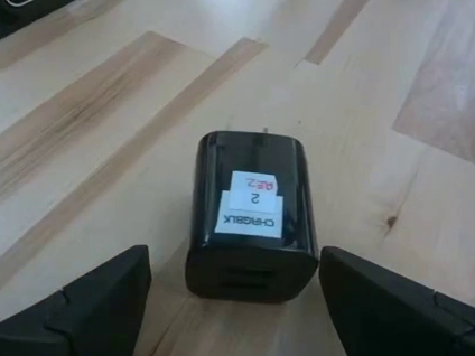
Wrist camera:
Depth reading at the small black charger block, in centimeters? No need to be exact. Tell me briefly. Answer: 9 centimetres.
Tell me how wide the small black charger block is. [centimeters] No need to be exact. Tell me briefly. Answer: It's about 3 centimetres across.
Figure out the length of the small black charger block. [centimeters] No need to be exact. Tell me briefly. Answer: around 5 centimetres
